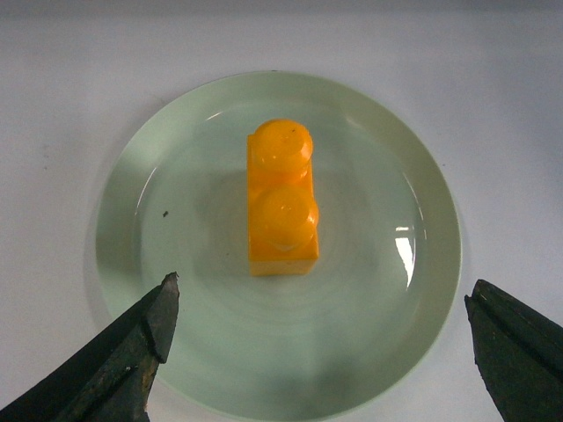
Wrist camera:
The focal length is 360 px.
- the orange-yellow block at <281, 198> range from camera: 14.5 centimeters
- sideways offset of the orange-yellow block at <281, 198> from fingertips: 1.1 centimeters to the left
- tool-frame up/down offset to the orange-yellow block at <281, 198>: 0.4 centimeters up
